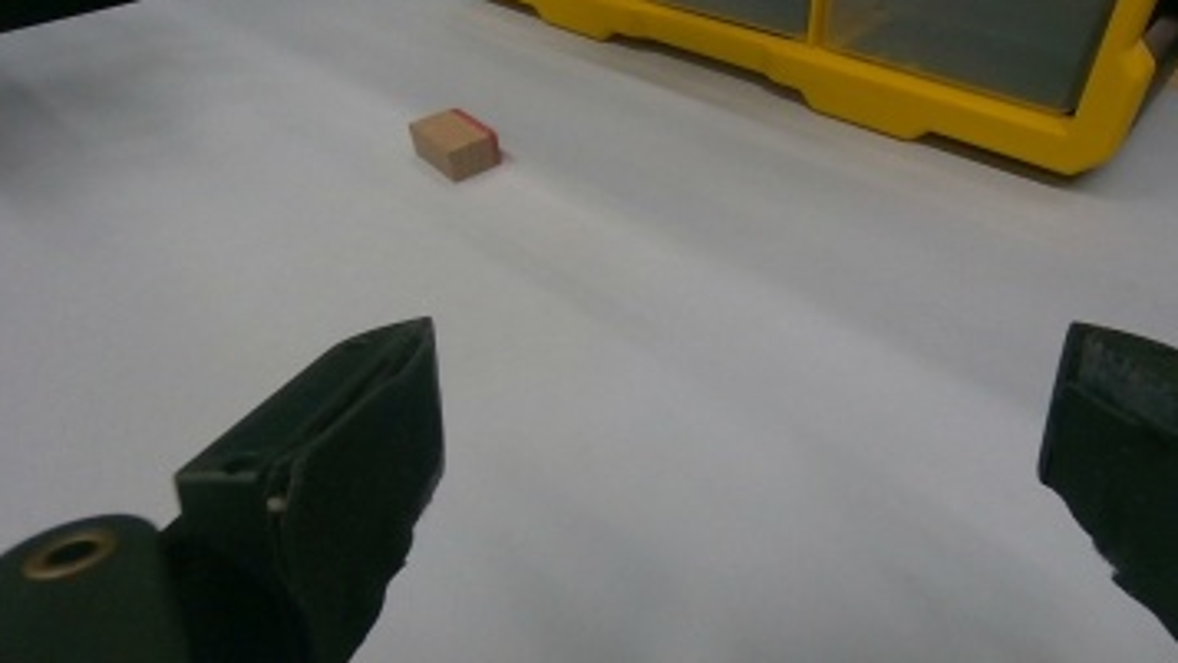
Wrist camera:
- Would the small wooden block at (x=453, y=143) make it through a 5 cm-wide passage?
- yes
